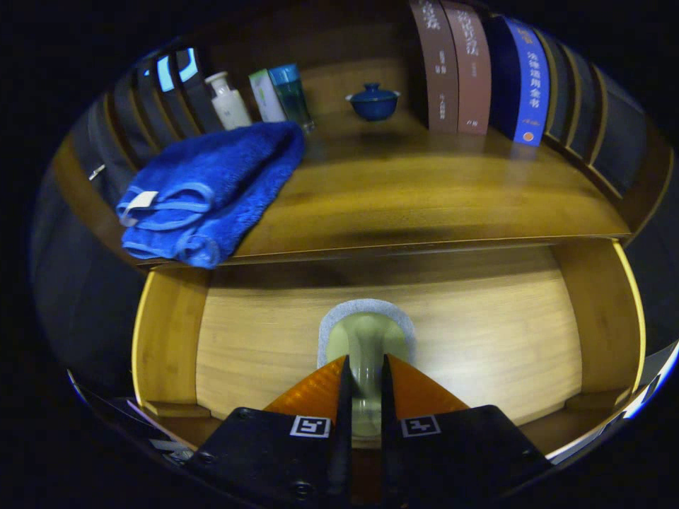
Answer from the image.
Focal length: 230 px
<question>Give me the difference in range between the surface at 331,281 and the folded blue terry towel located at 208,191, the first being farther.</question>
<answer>5.3 inches</answer>
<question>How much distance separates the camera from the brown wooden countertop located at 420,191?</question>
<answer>6.2 inches</answer>
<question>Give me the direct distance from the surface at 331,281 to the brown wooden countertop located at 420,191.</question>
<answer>6.2 inches</answer>
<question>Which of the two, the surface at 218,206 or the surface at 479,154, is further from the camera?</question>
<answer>the surface at 479,154</answer>
